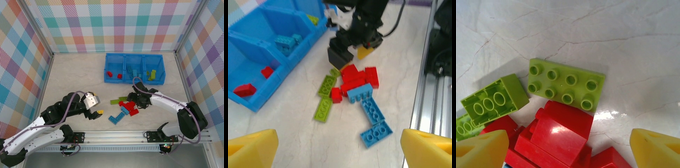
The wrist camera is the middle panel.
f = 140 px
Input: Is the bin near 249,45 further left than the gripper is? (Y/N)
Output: Y.
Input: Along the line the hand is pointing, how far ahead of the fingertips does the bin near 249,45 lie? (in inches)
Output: 13.2 in.
